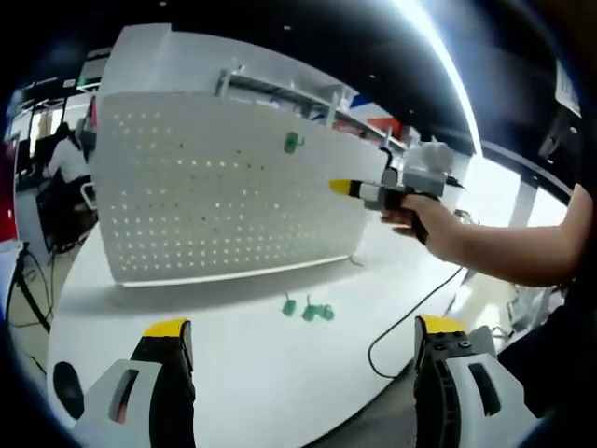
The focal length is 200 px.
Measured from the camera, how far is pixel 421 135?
13.914 ft

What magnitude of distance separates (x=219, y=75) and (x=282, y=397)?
3.062m

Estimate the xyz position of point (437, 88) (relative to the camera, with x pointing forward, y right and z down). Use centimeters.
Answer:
(206.5, 226.9, -232.1)

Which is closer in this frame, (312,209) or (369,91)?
(312,209)

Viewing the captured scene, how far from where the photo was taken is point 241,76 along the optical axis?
1633 millimetres

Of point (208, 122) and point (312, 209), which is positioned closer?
point (208, 122)

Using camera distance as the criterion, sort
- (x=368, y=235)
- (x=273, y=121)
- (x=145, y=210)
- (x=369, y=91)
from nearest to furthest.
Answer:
1. (x=145, y=210)
2. (x=273, y=121)
3. (x=368, y=235)
4. (x=369, y=91)

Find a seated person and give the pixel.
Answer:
(66, 159)

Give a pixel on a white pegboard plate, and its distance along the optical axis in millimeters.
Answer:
(205,196), 325 millimeters

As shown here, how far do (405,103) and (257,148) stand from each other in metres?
4.166

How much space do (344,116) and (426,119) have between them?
227.5 cm

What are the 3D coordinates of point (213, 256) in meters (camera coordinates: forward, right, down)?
(0.387, -0.185, 0.059)

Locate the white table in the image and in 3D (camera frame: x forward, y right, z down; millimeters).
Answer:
(252, 374), at (238, -75, 225)

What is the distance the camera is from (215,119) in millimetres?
271

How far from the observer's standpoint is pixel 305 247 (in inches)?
20.95

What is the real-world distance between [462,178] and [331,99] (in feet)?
12.635

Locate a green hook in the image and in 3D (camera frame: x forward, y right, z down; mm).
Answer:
[293, 141], at (370, -16, -173)

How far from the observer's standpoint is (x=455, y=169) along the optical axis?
3.812 meters

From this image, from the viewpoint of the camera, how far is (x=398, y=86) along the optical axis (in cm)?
250.0

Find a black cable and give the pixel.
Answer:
[409,313]

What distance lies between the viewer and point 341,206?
0.537 m

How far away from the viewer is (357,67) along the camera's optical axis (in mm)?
2308
